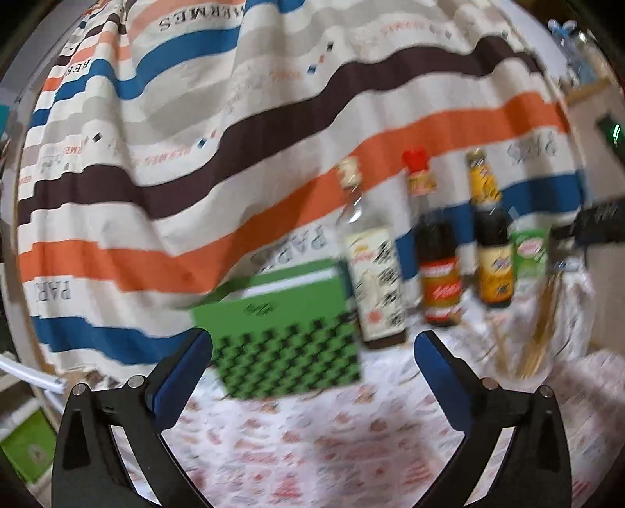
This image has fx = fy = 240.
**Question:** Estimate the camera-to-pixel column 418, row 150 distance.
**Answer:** Roughly 28.2 centimetres.

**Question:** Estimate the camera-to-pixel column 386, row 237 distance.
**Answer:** Roughly 28.4 centimetres.

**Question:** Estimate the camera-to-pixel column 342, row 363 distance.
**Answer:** Roughly 25.1 centimetres.

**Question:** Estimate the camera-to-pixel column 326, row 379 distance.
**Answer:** Roughly 25.5 centimetres.

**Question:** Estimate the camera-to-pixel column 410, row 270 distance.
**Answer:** Roughly 32.4 centimetres.

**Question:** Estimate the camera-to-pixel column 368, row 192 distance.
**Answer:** Roughly 31.7 centimetres.

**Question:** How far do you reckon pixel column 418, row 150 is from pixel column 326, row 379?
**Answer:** Roughly 31.8 centimetres.

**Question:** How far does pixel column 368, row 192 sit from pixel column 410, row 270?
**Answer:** Roughly 12.6 centimetres.

